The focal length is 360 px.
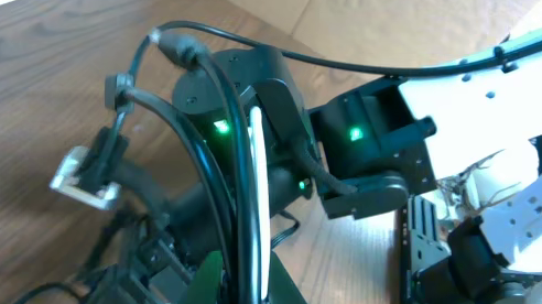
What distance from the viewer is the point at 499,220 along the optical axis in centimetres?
38.9

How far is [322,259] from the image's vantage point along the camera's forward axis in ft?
1.618

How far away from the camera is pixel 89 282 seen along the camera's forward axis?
11.73 inches

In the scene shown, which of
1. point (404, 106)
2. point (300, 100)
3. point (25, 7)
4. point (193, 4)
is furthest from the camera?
point (193, 4)

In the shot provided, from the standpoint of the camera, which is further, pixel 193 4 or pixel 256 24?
pixel 256 24

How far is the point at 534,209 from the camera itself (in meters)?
0.358

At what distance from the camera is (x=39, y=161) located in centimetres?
39.2

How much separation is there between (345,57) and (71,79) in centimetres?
64.5

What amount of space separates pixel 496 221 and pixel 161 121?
1.429ft

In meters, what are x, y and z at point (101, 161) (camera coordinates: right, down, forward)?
(-0.109, 0.006, 0.221)

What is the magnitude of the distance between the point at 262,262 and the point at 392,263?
522 millimetres

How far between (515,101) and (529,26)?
71.4cm

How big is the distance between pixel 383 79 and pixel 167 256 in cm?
18.7

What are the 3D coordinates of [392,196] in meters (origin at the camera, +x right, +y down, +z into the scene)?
(0.074, 0.027, 0.227)

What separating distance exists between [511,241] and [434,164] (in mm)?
220

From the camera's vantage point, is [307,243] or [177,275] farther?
[307,243]

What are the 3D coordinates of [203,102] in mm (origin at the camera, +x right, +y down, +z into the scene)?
(-38, -28, 199)

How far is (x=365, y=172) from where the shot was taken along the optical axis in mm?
234

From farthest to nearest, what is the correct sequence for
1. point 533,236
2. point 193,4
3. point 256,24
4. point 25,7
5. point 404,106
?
1. point 256,24
2. point 193,4
3. point 25,7
4. point 533,236
5. point 404,106

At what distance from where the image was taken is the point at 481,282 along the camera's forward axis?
1.332 ft

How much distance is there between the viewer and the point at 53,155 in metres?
0.406

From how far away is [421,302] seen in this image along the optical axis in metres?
0.481

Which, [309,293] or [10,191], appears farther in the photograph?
[309,293]
